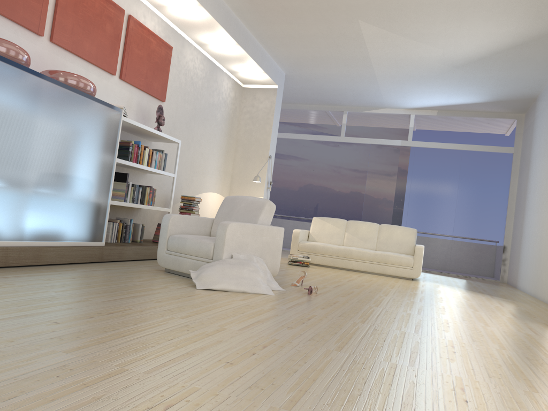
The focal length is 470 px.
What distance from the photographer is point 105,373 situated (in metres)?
1.67

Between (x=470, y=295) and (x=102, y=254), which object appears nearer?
(x=102, y=254)

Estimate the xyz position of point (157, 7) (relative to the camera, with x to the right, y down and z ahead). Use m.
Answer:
(-1.54, -2.61, 6.26)

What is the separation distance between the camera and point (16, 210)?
372 cm

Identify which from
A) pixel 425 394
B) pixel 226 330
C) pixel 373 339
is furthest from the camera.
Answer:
pixel 373 339

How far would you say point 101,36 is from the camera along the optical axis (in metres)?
5.33

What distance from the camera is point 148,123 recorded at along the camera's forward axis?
253 inches

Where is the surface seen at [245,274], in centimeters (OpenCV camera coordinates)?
(-24, 59, 404)

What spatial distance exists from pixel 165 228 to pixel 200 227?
0.43 meters

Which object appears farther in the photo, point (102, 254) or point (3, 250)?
point (102, 254)

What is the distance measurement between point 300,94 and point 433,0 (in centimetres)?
508

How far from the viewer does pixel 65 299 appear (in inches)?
110

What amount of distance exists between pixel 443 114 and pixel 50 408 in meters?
10.5

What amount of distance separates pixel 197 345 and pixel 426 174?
930 cm

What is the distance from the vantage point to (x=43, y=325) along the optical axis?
2.18 meters

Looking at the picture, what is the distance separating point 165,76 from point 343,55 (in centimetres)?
314

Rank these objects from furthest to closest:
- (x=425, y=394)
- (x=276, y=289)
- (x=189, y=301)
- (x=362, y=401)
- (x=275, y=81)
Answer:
(x=275, y=81)
(x=276, y=289)
(x=189, y=301)
(x=425, y=394)
(x=362, y=401)

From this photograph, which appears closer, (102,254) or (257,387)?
(257,387)

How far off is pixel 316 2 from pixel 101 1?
2705 mm

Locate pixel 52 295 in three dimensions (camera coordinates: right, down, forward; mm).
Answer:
(-1335, 543, 2856)

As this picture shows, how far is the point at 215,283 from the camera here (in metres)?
3.87

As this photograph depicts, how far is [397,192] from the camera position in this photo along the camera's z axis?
10738 mm

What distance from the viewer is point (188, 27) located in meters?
6.77
